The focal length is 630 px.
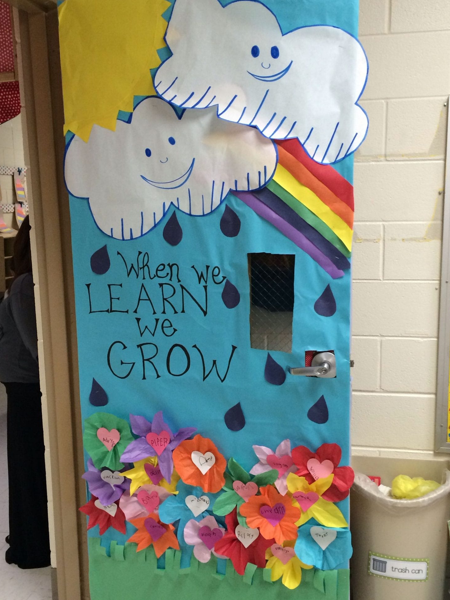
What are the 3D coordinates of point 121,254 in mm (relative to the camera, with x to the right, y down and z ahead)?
(-320, -141, 1976)

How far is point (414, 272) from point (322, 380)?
507 millimetres

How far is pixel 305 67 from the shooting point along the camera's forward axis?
1761 millimetres

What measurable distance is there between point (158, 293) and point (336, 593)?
1.08m

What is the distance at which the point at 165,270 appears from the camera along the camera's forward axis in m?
1.95

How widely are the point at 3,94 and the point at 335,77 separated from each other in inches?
67.4

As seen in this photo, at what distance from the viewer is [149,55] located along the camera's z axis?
1.85m

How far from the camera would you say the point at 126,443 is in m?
2.03

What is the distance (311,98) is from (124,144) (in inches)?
22.3

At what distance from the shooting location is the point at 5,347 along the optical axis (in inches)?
101

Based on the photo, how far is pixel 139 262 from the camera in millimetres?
1967

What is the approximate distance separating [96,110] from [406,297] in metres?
1.14

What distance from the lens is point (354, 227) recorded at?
2100mm

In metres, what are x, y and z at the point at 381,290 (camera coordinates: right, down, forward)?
(0.52, -0.03, 2.10)

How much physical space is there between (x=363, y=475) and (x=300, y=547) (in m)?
0.37

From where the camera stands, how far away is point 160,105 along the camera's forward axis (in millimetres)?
1871

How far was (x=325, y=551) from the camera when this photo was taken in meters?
1.92

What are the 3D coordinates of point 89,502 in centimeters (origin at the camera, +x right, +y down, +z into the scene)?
(-45, 67, 211)

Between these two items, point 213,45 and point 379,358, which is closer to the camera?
point 213,45
